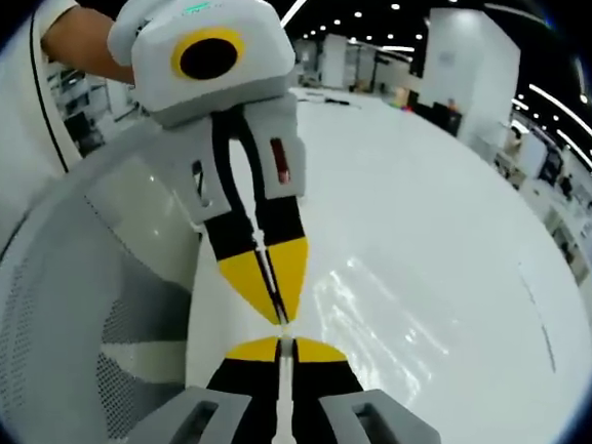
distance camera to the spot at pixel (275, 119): 3.9 inches
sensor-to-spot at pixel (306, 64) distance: 150.1 inches
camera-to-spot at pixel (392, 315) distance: 8.1 inches
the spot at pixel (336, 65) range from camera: 148.9 inches
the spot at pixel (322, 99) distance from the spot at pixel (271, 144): 43.5 inches
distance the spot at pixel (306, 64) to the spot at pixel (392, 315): 199.3 inches
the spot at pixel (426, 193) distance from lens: 15.9 inches
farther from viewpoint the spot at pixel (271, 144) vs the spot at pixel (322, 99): the spot at pixel (322, 99)
